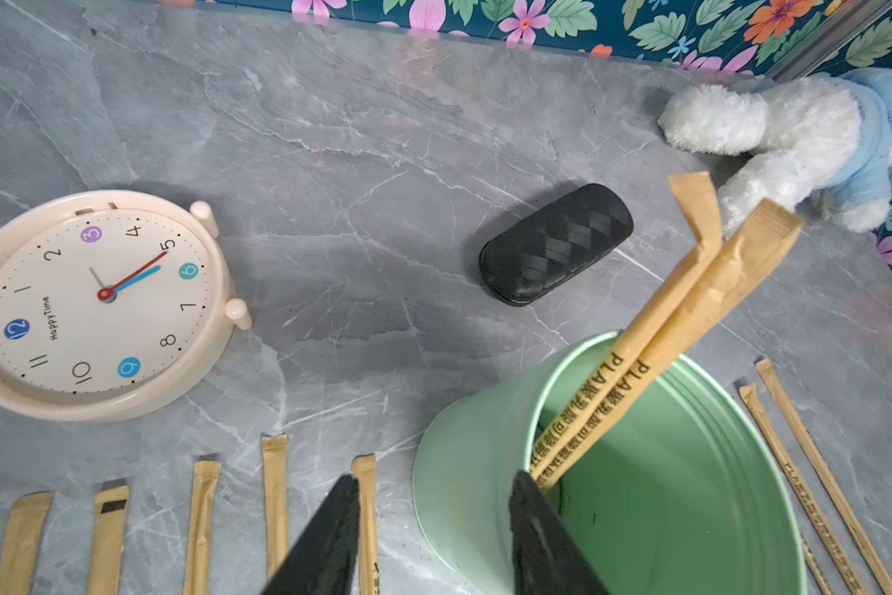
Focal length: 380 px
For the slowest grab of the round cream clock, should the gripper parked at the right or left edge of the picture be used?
right
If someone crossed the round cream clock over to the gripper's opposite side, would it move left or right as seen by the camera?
right
